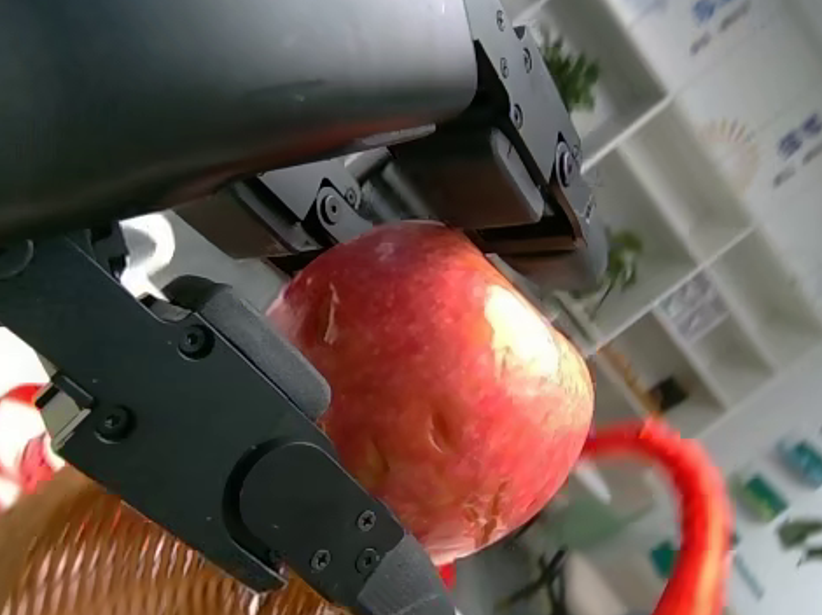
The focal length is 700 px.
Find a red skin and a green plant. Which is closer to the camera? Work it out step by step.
Red skin: pixel (459, 420), depth: about 12.5 cm
Green plant: pixel (574, 72), depth: about 363.1 cm
Comparison: 12.5 < 363.1
Closer to the camera: red skin
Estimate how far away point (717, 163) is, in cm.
350.7
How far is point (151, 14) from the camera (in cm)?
6.0
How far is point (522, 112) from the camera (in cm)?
12.3
